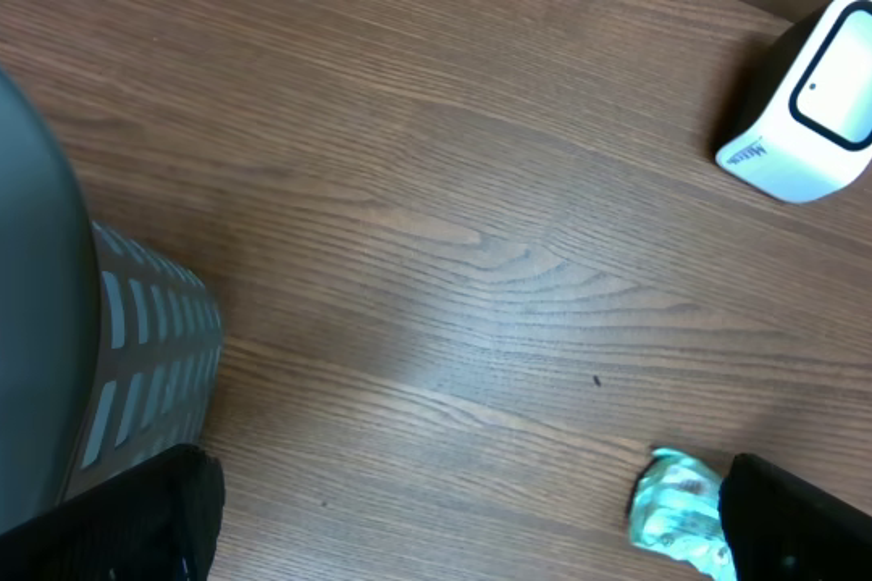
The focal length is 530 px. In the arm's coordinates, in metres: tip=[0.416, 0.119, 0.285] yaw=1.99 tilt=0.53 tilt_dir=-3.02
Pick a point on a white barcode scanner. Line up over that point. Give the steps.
White barcode scanner: at (848, 63)
Where the gripper would land: (396, 357)
Gap right in the picture ≈ 0.301 m
Gap up in the picture ≈ 0.206 m
Picture right, in the arm's axes = (cos(yaw), sin(yaw)) = (cos(1.99), sin(1.99)) = (-0.407, 0.913)
Picture up, in the arm's axes = (-sin(yaw), cos(yaw)) = (-0.913, -0.407)
Move = gap right × picture right + gap up × picture up = 0.301 × (-0.407, 0.913) + 0.206 × (-0.913, -0.407) = (-0.311, 0.191) m
New position = tip + move = (0.416, 0.119) + (-0.311, 0.191) = (0.105, 0.310) m
Distance to move = √((-0.311)² + 0.191²) = 0.365 m
Lined up to begin with (within 0.02 m)? 0.365 ≥ 0.02, so no
